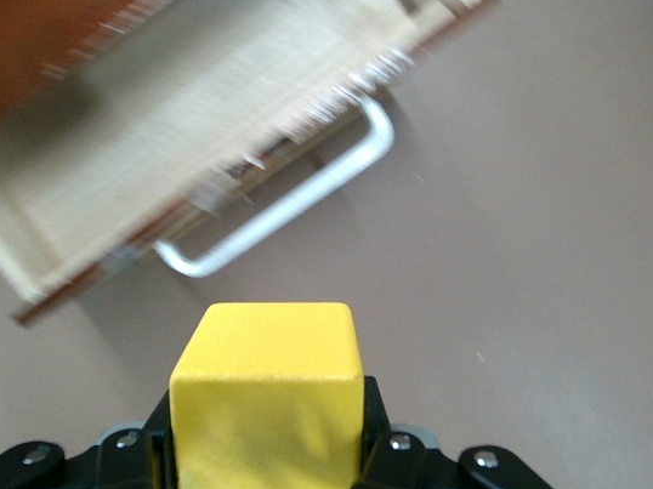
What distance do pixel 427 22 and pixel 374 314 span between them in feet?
0.897

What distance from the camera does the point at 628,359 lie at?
1.613ft

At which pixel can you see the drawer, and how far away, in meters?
(199, 134), 0.320 meters

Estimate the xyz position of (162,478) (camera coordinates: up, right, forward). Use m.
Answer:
(-0.060, -0.043, 0.121)

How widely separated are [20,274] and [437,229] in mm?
352

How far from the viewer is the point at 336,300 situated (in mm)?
463

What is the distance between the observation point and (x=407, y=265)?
18.31 inches

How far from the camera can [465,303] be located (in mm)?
473

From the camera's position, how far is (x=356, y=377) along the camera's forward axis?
4.75 inches

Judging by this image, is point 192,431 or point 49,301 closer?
point 192,431

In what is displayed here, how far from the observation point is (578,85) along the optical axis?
463 mm

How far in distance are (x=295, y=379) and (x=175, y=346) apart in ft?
1.214

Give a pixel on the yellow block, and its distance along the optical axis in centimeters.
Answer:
(265,404), 11.9 centimeters

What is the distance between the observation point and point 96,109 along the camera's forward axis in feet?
1.040

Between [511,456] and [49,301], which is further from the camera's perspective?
[49,301]

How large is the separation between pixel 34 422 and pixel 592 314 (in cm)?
56.6

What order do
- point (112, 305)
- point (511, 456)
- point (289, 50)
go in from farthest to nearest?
point (112, 305)
point (289, 50)
point (511, 456)

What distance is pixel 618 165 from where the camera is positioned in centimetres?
47.3

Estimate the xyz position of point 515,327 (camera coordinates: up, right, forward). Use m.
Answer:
(-0.083, 0.189, 0.479)
